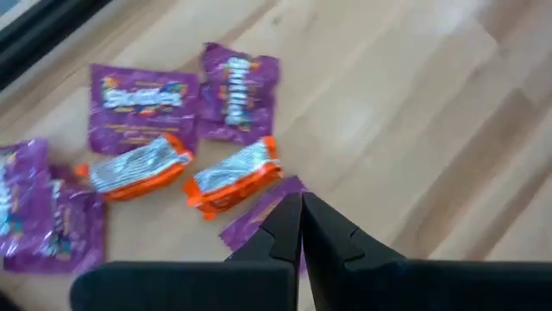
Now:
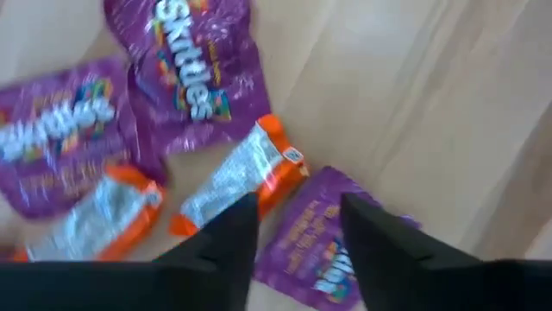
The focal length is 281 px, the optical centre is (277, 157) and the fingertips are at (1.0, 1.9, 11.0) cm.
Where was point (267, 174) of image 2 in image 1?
[260, 166]
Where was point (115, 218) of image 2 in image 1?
[152, 166]
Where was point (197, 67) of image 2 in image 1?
[241, 96]
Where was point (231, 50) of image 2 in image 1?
[261, 94]
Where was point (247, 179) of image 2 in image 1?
[246, 166]
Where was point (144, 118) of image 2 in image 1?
[198, 113]
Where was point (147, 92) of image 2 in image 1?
[206, 99]
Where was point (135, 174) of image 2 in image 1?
[179, 143]
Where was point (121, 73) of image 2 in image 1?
[196, 84]
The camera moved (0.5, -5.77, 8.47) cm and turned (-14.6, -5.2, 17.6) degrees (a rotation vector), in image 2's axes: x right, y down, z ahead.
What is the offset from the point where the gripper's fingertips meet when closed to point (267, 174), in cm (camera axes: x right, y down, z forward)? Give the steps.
Same point in image 1: (260, 166)
Lens distortion: small
With the camera's turn undone = (260, 166) rotated by (14.6, 5.2, -17.6) degrees = (278, 95)
Disparity in y = 95 - 174 = -79 px
Pixels from centre = 95 - 157 = -62 px
Depth = (focal length * move down - pixels from centre * move ahead) / disparity = (281 * (-5.77) - (-62) * 8.47) / (-79) = (-1621.37 - (-525.14)) / (-79) = -1096.23 / (-79) = 13.9 cm
Right of the camera = (x - centre x) * depth / focal length = (267 - 277) * 13.9 / 281 = -0.5 cm
Down from the camera = (y - centre y) * depth / focal length = (174 - 157) * 13.9 / 281 = 0.8 cm
Offset = (right, down, depth) - fingertips = (-0.5, 0.8, 13.9) - (1.0, 1.9, 11.0) = (-1.5, -1.1, 2.9) cm
Between the fingers? no
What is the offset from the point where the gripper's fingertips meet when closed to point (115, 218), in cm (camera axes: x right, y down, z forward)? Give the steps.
Same point in image 1: (152, 166)
Lens distortion: small
With the camera's turn undone = (152, 166) rotated by (14.6, 5.2, -17.6) degrees = (178, 129)
Disparity in y = 129 - 218 = -89 px
Pixels from centre = 129 - 157 = -28 px
Depth = (focal length * move down - pixels from centre * move ahead) / disparity = (281 * (-5.77) - (-28) * 8.47) / (-89) = (-1621.37 - (-237.16)) / (-89) = -1384.21 / (-89) = 15.6 cm
Right of the camera ≈ -9.2 cm
Down from the camera ≈ 3.4 cm
Offset = (right, down, depth) - fingertips = (-9.2, 3.4, 15.6) - (1.0, 1.9, 11.0) = (-10.2, 1.5, 4.6) cm
Between the fingers? no
